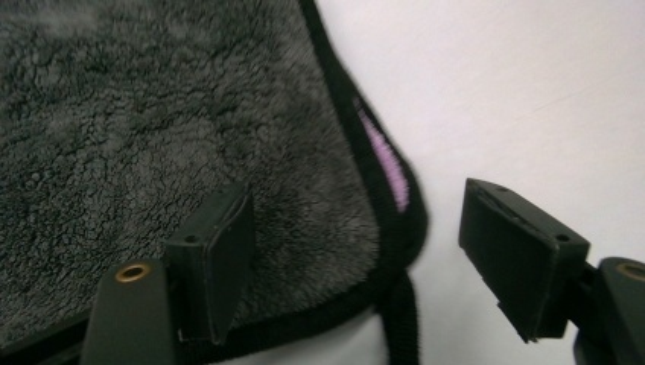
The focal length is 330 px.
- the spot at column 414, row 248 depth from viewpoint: 0.127 m
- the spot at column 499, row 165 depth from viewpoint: 0.140 m
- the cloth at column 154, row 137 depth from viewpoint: 0.126 m
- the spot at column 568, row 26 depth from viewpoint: 0.171 m
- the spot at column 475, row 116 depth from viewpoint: 0.150 m
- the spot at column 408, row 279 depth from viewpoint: 0.119 m
